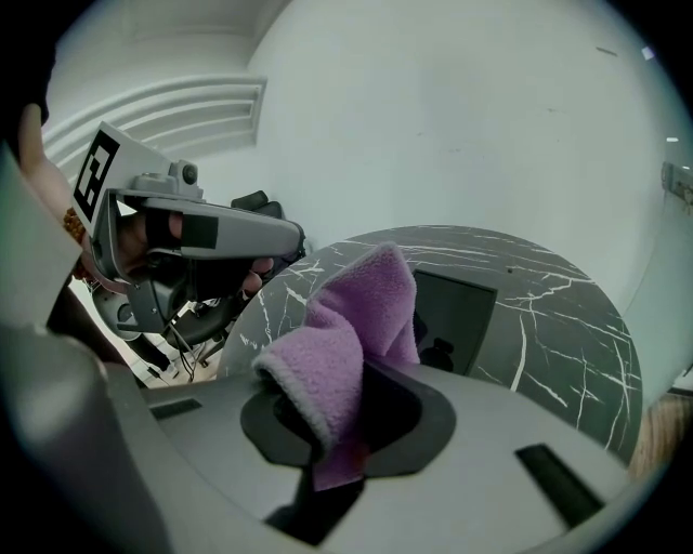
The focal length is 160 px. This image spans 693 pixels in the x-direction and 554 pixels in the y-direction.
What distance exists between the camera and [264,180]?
4.597 ft

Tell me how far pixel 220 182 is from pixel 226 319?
123.8cm

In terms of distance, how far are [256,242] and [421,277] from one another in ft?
0.432

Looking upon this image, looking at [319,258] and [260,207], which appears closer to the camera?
[319,258]

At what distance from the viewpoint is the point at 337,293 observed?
0.102 metres

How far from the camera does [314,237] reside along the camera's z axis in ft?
4.140

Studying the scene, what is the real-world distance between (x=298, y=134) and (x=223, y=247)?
126.5cm

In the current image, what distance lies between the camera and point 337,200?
94.0cm

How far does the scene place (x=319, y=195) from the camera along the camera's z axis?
1.023 metres

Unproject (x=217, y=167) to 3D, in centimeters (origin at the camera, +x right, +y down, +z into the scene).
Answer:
(-121.1, -98.3, 107.3)

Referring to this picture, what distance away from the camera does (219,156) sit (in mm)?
1049

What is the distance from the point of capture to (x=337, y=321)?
0.094 m

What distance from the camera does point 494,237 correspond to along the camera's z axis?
411mm

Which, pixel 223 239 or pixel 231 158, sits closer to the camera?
pixel 223 239

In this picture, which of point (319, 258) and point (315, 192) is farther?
point (315, 192)

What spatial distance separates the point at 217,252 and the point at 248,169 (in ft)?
5.930

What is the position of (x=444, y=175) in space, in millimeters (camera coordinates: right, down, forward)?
(352, -377, 513)

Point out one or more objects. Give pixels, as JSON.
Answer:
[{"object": "desk phone", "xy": [463, 312]}]
